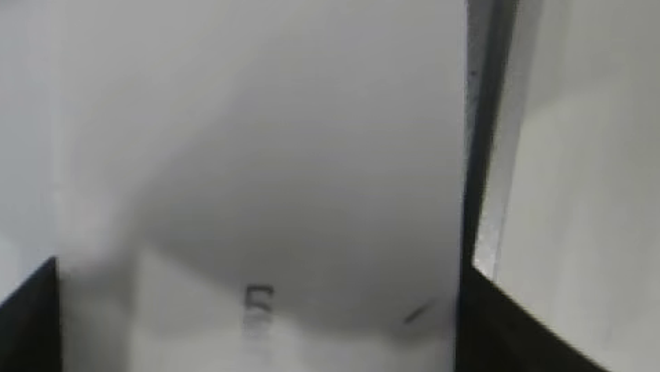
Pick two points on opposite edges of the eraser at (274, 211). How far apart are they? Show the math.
Real size ≈ 5.8 cm
Edges: (58, 210), (460, 212)
Size in the image = √((460 - 58)² + (212 - 210)²) = 402 px
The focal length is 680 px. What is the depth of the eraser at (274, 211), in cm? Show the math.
Distance from the camera = focal length · real size / size in the image = 680 · 5.8 / 402 = 9.8 cm
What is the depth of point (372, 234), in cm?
9.7
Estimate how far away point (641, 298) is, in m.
0.148
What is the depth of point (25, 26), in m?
0.124
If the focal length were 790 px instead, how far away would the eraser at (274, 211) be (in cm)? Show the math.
Distance from the camera = focal length · real size / size in the image = 790 · 5.8 / 402 = 11.4 cm
